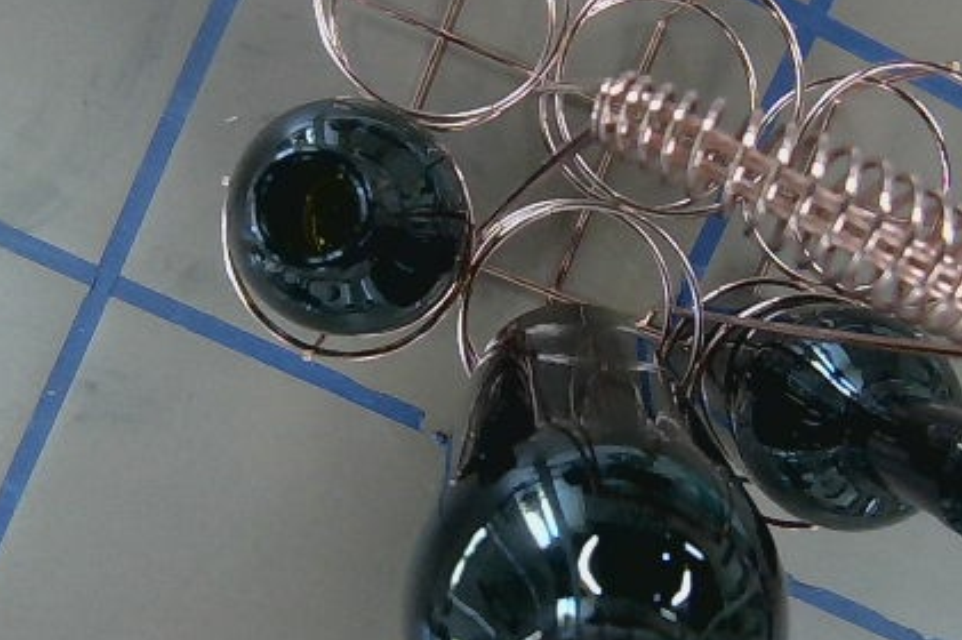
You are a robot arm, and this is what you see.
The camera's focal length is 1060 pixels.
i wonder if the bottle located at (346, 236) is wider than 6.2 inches no
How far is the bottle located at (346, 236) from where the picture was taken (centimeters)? around 22.2 centimeters
